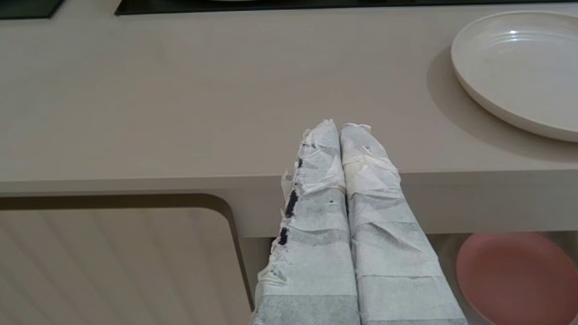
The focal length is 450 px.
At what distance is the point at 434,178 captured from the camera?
1.159ft

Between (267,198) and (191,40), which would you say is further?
(191,40)

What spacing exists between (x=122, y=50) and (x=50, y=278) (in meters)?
0.253

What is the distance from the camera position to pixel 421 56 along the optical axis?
46.1 cm

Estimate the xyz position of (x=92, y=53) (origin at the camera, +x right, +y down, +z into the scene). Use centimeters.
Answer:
(-21.4, -11.9, 49.3)

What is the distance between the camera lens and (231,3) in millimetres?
551

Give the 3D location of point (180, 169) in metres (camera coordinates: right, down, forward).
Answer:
(-0.088, 0.006, 0.367)

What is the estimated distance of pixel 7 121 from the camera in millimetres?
424

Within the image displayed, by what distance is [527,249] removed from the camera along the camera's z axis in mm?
738

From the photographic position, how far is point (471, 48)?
0.462 metres

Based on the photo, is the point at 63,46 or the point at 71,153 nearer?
the point at 71,153

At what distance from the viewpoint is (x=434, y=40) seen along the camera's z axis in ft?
1.580

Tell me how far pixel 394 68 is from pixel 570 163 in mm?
182

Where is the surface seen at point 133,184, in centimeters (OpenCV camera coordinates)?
(-12.6, 1.8, 36.7)

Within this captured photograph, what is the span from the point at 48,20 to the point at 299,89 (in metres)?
0.341

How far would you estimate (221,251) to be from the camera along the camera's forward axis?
0.421m

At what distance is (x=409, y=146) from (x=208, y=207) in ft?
0.578

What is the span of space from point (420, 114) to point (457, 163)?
0.212 ft

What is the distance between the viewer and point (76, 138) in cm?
40.1

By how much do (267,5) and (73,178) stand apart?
0.309 m

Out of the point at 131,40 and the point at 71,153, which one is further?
the point at 131,40
